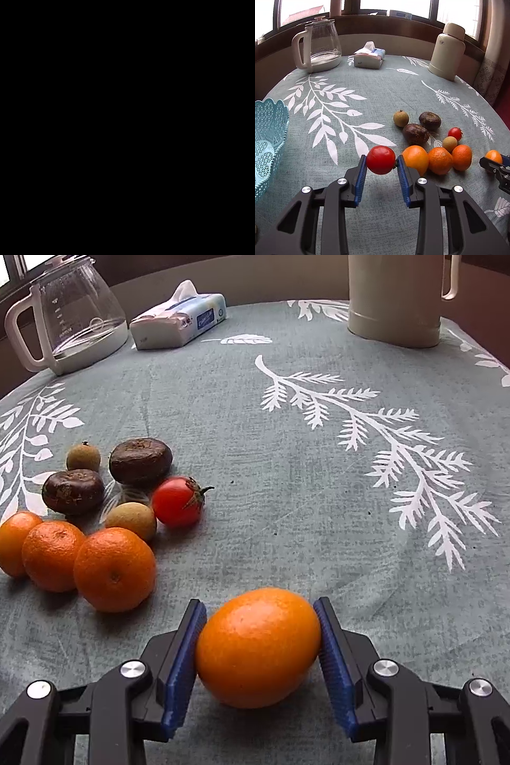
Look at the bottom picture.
Please tell me whether the small tomato at (177, 502) or the orange at (259, 646) is farther from the camera.
=> the small tomato
Find the true width of the small tomato at (177, 502).
=> 1.1 inches
